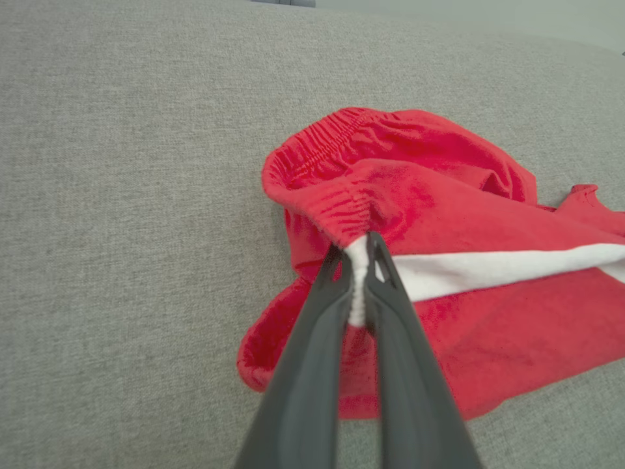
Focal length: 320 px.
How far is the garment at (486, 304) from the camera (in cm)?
16.8
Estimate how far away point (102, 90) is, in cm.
17.4
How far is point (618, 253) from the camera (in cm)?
16.3
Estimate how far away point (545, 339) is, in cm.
16.5
